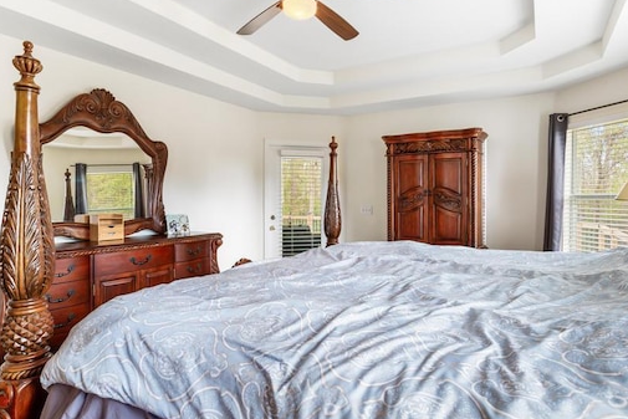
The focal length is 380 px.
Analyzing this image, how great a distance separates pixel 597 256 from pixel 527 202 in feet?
8.13

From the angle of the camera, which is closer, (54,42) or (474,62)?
(54,42)

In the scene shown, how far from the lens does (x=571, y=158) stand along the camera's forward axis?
374 cm

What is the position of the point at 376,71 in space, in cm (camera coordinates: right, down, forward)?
(68, -150, 397)

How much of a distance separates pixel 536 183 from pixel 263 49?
3245 millimetres

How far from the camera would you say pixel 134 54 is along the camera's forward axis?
3002 mm

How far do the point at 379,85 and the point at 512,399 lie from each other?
3.95 meters

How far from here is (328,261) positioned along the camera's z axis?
2.06 metres

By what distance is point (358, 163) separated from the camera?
16.8 ft

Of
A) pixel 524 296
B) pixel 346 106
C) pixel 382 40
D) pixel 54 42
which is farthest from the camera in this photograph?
pixel 346 106

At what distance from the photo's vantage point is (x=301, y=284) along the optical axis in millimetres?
1571

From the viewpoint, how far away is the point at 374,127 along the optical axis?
4976 millimetres

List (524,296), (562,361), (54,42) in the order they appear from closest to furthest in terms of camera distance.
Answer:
1. (562,361)
2. (524,296)
3. (54,42)

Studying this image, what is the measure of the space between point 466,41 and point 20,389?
12.3 ft

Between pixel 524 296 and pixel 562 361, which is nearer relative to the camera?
pixel 562 361

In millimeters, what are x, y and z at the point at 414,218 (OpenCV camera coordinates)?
(1165, 93, 4249)

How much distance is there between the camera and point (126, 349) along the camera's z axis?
3.52 feet

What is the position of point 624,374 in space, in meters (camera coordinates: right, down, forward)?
(0.61, 0.32, 0.71)

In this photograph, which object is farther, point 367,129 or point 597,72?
point 367,129

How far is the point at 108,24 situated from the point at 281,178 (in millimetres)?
2574

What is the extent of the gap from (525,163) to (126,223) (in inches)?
162

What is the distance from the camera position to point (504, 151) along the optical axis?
416 centimetres

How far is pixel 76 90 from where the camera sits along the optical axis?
312cm
